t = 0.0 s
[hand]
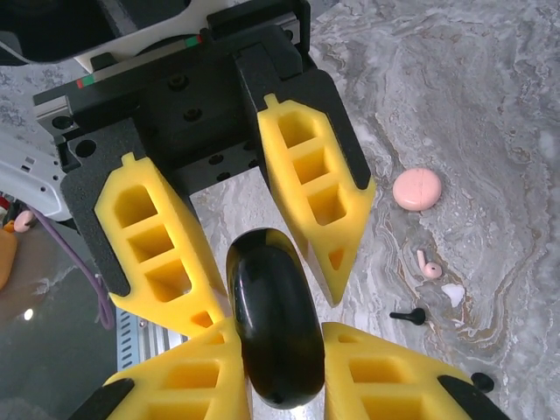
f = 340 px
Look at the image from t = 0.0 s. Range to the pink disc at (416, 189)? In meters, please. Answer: 0.361 metres
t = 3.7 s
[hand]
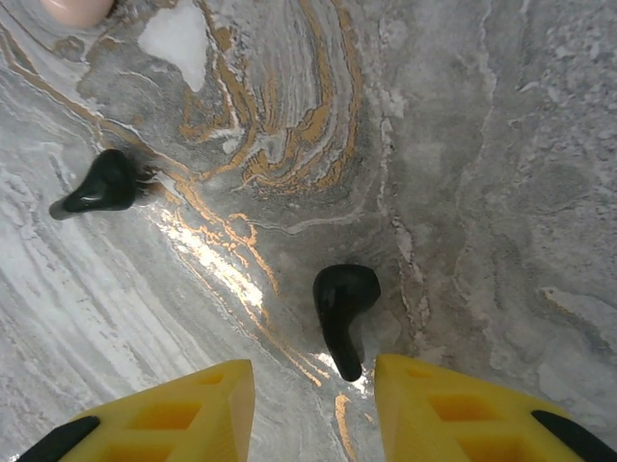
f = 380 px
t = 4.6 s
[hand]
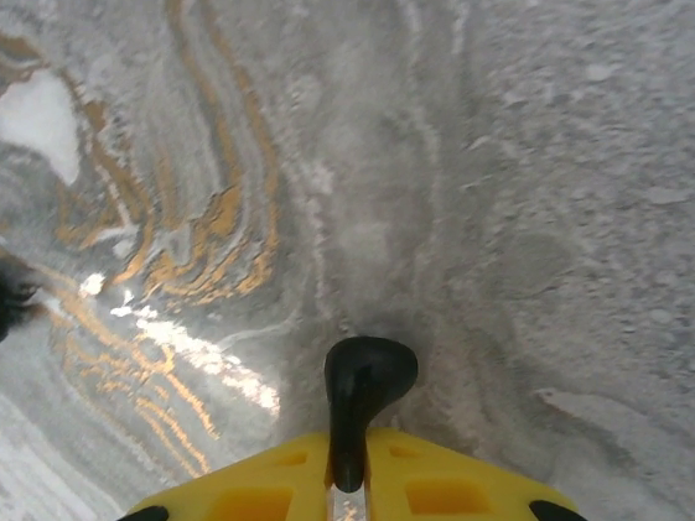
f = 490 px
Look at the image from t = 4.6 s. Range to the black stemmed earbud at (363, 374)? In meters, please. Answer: 0.086 metres
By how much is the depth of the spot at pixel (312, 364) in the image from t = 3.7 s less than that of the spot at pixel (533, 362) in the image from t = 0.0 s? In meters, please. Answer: 0.165 metres
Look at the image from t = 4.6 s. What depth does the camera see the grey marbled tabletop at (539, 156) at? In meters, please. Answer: 0.082 metres
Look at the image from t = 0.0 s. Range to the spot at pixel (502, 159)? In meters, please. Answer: 0.354 metres
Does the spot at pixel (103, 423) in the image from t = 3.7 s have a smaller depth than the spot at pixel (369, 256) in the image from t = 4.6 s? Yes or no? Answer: yes
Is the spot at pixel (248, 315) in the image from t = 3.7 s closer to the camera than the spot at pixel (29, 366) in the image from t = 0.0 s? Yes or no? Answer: yes
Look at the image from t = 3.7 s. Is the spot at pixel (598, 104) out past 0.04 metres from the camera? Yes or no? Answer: yes
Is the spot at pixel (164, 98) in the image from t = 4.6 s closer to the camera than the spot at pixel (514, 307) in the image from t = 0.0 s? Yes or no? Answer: yes
